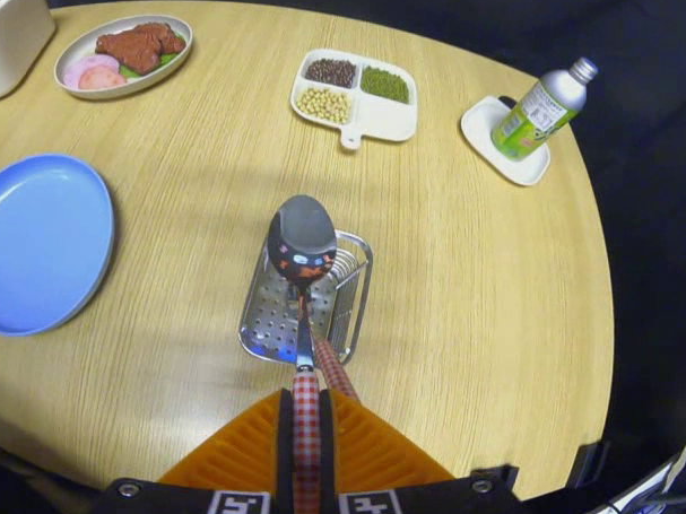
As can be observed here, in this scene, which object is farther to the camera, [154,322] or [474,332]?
[474,332]

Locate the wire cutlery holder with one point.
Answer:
[354, 297]

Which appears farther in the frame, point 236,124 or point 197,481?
point 236,124

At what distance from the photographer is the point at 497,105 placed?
1.544 feet

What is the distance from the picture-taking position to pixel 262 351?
278 millimetres

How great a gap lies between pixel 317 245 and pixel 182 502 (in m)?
0.15

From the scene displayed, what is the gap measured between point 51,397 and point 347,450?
30.8 centimetres

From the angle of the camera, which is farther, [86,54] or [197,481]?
[86,54]

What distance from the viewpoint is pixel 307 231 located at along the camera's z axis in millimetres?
193

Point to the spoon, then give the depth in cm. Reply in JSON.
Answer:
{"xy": [303, 273], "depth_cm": 19.2}

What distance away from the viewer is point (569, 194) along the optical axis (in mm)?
449

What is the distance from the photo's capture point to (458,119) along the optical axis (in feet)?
1.47

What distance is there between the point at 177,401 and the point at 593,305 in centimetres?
48.2

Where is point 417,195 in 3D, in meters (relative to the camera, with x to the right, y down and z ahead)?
(0.081, -0.074, 0.385)

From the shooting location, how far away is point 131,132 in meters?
0.34

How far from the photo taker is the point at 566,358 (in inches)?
14.09

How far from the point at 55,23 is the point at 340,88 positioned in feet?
1.92

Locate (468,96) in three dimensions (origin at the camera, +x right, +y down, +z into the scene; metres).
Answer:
(0.191, -0.266, 0.476)

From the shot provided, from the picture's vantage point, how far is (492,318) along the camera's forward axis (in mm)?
353
